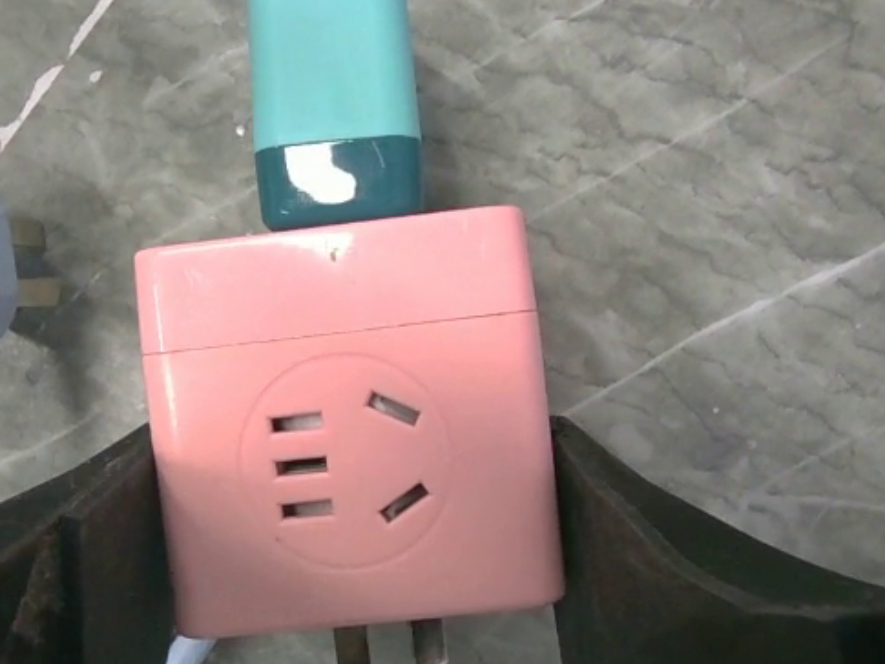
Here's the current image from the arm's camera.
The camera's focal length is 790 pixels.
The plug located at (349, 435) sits 118 millimetres from the camera.
